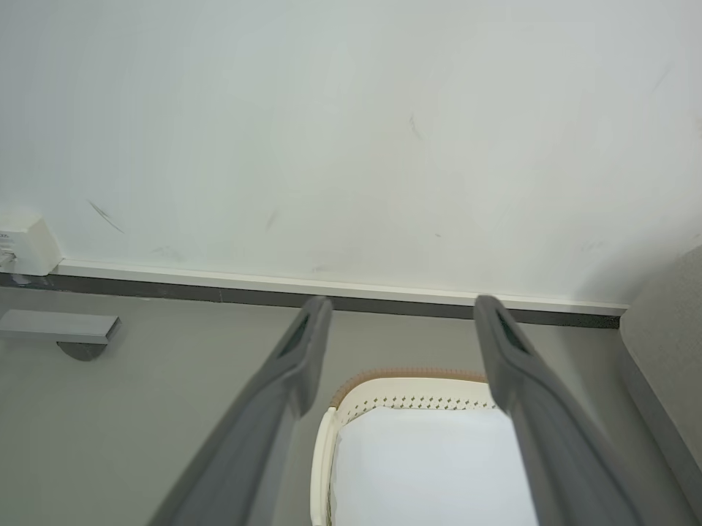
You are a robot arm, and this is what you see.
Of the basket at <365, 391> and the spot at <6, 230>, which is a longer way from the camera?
spot at <6, 230>
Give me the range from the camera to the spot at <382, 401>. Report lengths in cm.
47.7
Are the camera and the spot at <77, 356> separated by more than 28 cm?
Yes.
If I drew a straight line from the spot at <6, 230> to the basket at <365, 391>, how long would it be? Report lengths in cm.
61.2
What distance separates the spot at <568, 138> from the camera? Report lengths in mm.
499
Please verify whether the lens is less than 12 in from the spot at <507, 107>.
No.
